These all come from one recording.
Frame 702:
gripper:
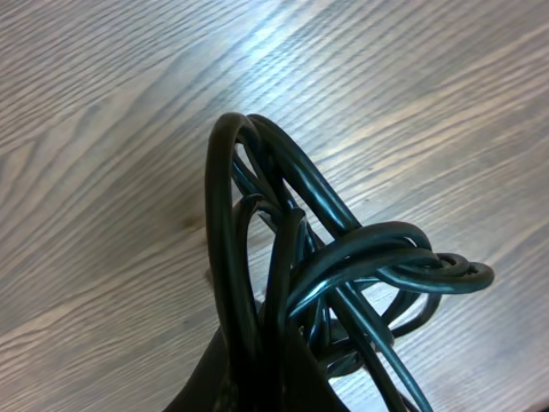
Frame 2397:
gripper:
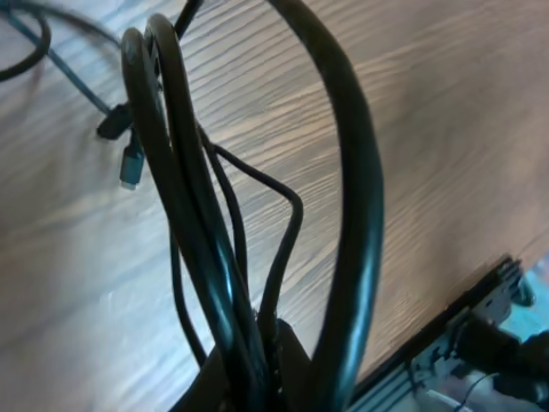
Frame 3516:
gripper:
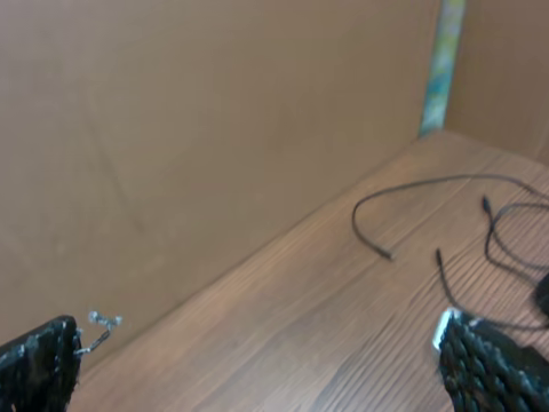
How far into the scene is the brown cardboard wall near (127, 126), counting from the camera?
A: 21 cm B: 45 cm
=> B
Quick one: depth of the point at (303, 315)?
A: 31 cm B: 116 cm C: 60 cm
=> C
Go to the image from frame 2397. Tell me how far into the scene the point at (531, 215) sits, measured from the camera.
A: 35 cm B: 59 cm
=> B
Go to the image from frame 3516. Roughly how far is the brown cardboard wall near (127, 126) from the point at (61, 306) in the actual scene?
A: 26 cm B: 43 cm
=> A
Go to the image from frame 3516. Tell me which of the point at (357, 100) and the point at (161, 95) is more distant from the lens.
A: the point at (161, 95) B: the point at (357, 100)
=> B
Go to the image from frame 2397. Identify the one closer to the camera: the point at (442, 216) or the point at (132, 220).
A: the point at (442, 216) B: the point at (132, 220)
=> B
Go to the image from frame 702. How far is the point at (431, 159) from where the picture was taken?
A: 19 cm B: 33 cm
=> B
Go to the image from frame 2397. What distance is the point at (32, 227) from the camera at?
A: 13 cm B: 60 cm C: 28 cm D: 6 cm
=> C
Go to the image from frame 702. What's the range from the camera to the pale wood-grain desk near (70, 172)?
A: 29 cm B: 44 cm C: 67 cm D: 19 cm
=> A
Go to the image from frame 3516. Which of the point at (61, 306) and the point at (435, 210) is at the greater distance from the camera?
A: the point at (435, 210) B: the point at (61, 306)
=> A
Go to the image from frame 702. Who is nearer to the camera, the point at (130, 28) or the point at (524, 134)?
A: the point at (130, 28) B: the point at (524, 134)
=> A
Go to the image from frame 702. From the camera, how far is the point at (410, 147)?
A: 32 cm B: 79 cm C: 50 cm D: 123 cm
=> A
